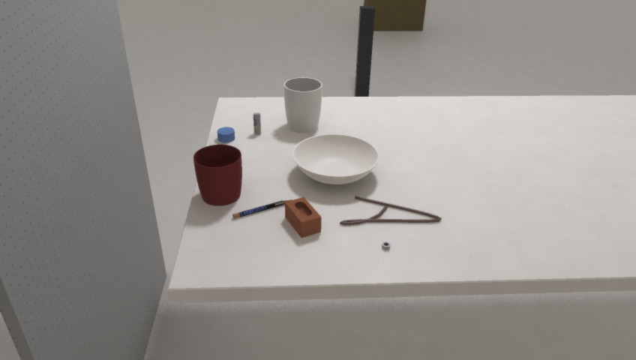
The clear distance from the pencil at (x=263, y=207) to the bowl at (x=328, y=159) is 5.9 cm.
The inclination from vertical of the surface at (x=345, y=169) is 90 degrees.
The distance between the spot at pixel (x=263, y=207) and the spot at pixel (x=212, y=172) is 11.0 cm.
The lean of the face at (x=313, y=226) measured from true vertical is 0 degrees.
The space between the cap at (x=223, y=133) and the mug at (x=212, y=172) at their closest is 13.9 cm.
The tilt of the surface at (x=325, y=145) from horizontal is 52 degrees.
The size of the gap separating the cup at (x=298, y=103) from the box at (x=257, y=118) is 6.1 cm.
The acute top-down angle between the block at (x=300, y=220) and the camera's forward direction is 28 degrees.
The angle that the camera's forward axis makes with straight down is 58 degrees.
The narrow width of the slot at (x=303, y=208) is 1.9 cm.
